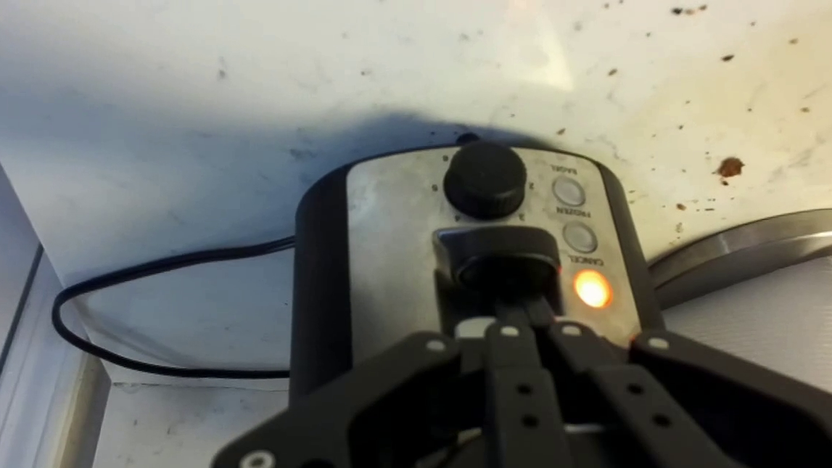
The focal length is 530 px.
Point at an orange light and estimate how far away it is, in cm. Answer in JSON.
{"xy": [592, 289], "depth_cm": 18.1}
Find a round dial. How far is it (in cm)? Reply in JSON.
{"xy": [485, 181], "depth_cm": 18.1}
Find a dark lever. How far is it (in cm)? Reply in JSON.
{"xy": [498, 247], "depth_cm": 16.9}
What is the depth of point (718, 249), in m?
0.30
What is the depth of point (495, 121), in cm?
21.7
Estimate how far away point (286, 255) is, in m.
0.30
